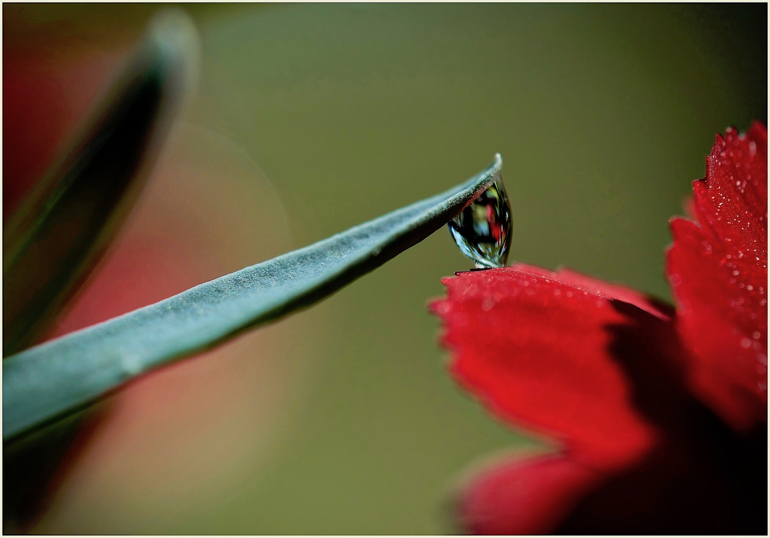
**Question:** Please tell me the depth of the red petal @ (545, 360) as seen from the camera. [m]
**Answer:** 0.032 m

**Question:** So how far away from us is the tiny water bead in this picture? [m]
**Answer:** 0.041 m

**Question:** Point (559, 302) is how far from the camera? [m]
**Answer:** 0.031 m

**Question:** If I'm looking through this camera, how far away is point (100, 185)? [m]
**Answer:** 0.041 m

